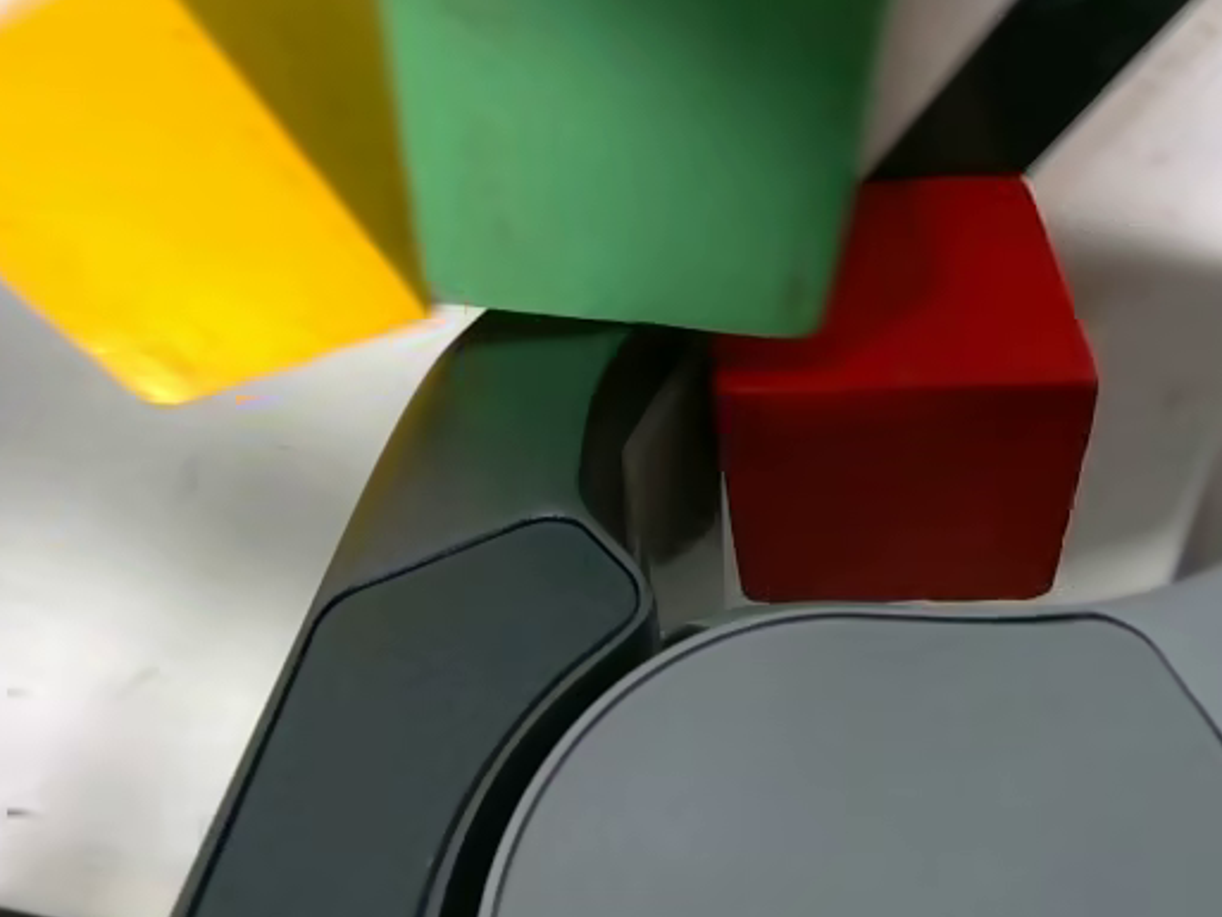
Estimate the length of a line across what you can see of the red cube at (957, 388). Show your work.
Physical size ≈ 3.8 cm
Endpoints: (715, 392), (1096, 386)
Size in the image = √((1096 − 715)² + (392 − 386)²) = 381 px
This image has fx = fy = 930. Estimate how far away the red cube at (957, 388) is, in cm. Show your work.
Depth = focal length × physical size / size in the image = 930 × 3.8 / 381 = 9.3 cm
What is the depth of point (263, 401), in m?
0.157
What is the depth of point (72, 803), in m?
0.289
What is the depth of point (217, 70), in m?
0.075
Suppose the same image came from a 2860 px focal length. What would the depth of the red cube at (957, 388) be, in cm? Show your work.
Depth = focal length × physical size / size in the image = 2860 × 3.8 / 381 = 28.5 cm
